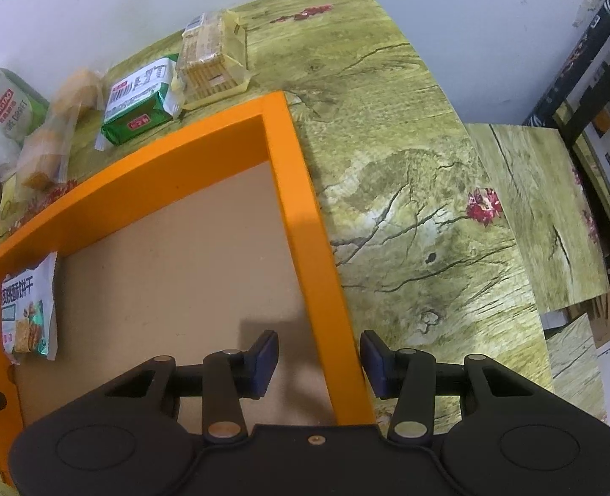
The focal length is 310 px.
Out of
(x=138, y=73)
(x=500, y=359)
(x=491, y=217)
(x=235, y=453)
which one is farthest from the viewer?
(x=138, y=73)

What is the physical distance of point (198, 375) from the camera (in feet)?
0.281

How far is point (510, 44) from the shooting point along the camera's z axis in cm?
38.4

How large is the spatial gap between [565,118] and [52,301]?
88.2 cm

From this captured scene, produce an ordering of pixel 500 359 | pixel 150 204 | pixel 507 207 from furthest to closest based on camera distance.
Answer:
pixel 507 207, pixel 150 204, pixel 500 359

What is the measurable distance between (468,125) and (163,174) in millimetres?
569

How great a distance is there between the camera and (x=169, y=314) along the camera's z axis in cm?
19.6

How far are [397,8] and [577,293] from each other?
546mm

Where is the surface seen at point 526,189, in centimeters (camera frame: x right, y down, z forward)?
(40.6, -11.4, 47.3)

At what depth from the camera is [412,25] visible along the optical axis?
0.360 meters

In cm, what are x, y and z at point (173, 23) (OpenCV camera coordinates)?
(-16.7, -28.1, 29.8)

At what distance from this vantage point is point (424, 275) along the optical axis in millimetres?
175

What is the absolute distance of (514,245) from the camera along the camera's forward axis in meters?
0.168

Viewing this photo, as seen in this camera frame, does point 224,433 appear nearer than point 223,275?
Yes

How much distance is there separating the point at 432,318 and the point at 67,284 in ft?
0.960

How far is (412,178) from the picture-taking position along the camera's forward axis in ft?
0.634

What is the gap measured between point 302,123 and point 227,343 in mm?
161

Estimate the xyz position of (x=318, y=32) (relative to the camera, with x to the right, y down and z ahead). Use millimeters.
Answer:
(10, -208, 255)

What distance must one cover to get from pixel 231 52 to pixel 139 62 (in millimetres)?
187

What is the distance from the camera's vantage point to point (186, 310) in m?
0.195

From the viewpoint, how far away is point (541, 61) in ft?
1.353

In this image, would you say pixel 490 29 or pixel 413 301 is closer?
pixel 413 301

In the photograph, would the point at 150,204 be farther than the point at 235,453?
Yes
